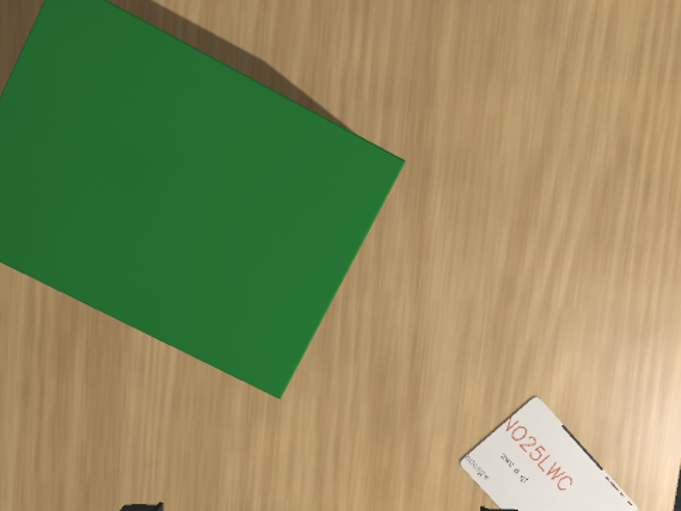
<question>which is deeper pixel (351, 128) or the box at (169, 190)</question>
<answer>pixel (351, 128)</answer>
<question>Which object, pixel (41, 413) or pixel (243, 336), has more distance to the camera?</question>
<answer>pixel (41, 413)</answer>
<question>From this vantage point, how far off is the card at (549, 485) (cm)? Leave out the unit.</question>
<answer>28.4</answer>
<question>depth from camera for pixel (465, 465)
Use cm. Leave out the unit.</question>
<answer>28.5</answer>
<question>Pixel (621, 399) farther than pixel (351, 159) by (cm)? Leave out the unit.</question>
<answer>6.5</answer>
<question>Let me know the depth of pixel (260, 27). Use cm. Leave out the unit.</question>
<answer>26.3</answer>
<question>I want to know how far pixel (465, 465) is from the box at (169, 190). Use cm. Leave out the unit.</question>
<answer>20.0</answer>
